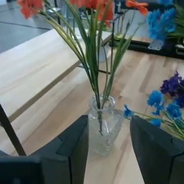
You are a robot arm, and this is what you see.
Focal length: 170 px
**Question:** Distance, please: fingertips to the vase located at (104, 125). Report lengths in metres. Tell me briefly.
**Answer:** 0.172 meters in a straight line.

